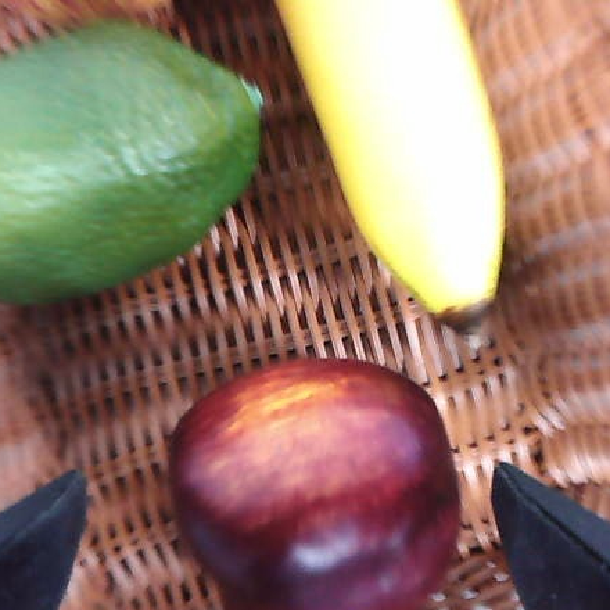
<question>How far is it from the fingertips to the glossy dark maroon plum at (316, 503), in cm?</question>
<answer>About 0.6 cm from the glossy dark maroon plum at (316, 503).</answer>
